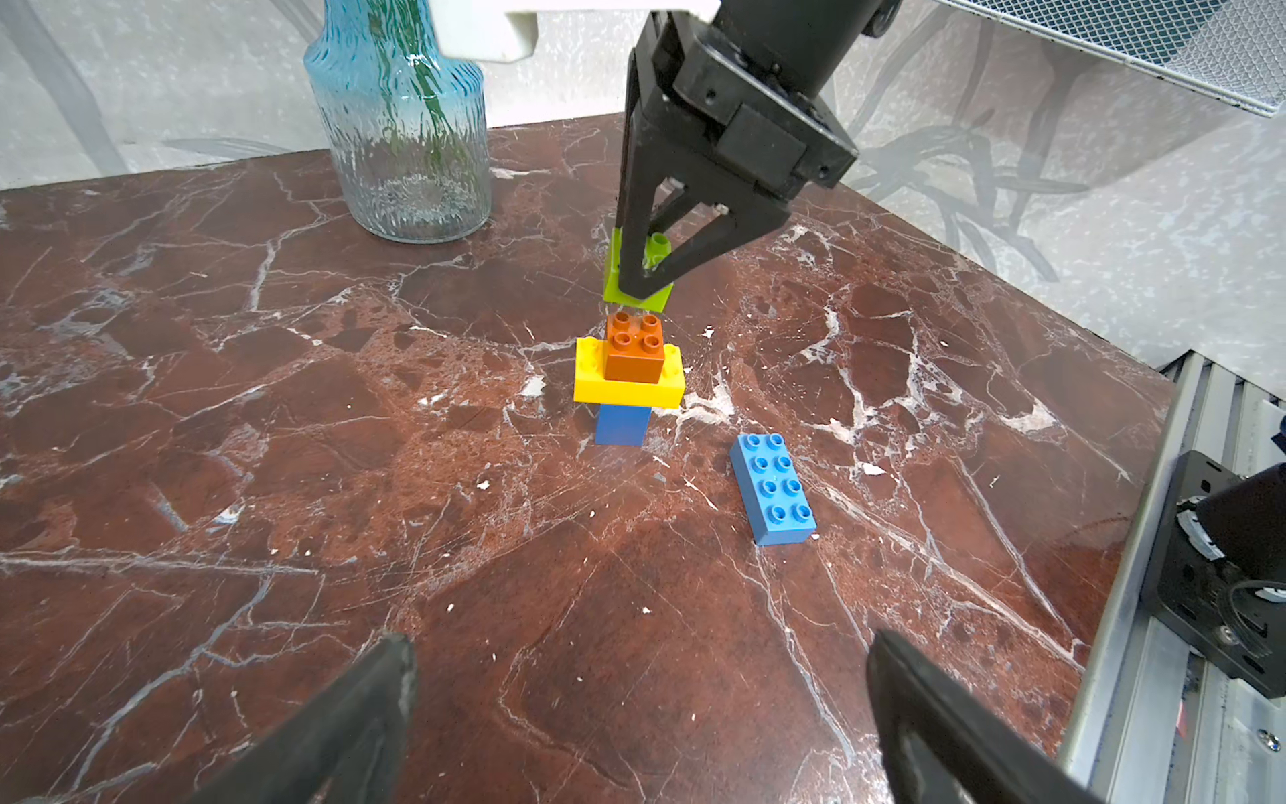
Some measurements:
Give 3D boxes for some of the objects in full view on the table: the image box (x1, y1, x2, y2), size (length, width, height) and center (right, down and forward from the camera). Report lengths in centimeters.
1. light blue toy brick: [730, 433, 817, 546]; [6.4, 3.4, 2.4]; [7.8, 5.1, 28.4] cm
2. dark blue toy brick: [595, 404, 652, 447]; [3.1, 0.7, 3.0]; [-1.3, 1.6, 28.9] cm

